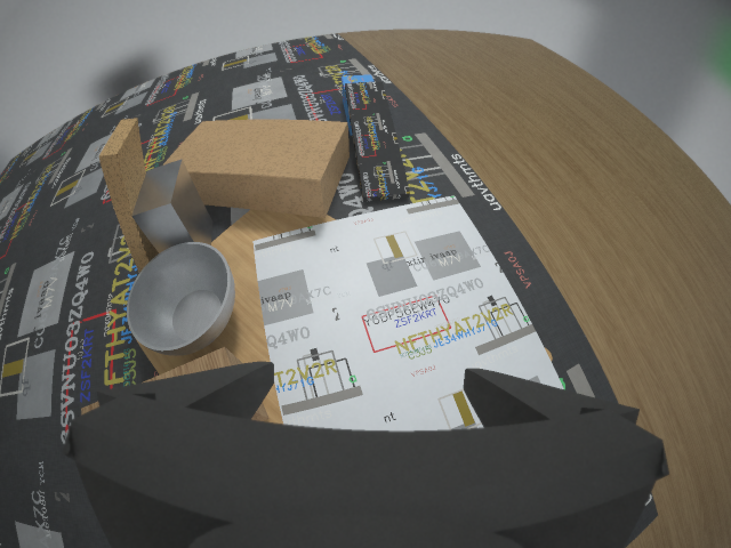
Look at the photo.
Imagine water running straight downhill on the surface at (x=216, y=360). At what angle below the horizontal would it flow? approx. 0°
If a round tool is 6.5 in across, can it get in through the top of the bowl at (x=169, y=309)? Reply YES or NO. NO
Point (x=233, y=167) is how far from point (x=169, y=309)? approx. 5.7 in
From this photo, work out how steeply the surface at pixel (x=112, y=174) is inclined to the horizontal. approx. 90°
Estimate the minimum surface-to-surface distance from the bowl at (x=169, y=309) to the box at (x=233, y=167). approx. 3.1 in
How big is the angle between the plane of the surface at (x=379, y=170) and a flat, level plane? approx. 18°
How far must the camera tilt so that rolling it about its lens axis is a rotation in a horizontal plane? approx. 33°
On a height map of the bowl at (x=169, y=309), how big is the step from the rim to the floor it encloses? approx. 1.5 in
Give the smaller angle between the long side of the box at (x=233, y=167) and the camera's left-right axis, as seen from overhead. approx. 11°
